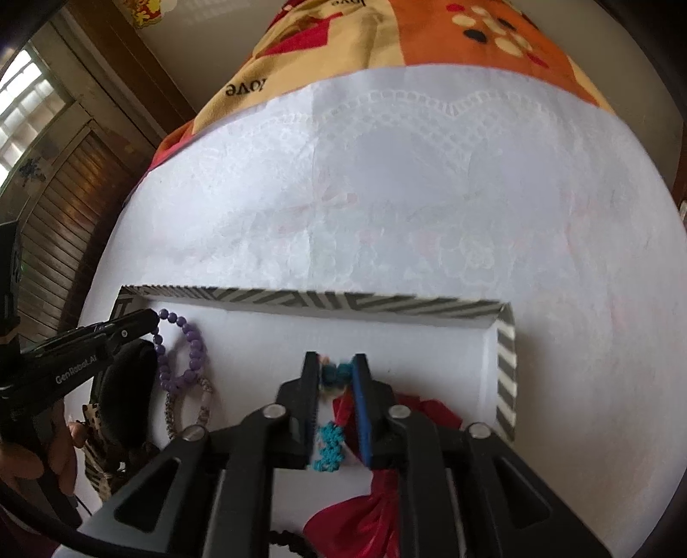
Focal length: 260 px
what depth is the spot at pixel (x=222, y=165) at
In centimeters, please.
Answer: about 22.2 centimeters
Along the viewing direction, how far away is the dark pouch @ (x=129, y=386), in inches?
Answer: about 6.6 inches
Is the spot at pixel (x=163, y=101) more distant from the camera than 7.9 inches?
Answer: yes
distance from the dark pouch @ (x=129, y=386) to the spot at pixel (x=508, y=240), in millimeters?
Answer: about 314 millimeters
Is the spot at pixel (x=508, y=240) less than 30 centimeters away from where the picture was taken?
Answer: yes
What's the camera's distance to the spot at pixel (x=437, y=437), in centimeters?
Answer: about 6.1 centimeters
